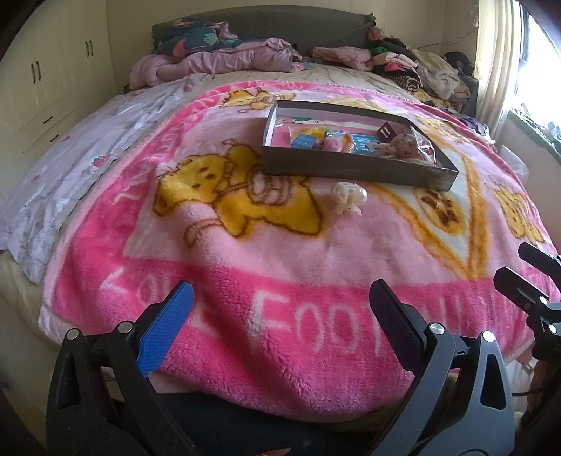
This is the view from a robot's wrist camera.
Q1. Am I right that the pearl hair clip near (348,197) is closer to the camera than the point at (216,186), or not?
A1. Yes.

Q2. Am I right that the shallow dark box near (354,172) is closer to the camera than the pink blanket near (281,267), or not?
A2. No.

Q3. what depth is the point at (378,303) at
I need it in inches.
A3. 3.6

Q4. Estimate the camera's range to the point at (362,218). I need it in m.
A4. 0.228

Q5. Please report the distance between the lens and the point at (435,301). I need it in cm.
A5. 16.4

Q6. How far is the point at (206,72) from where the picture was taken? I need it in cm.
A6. 104.7

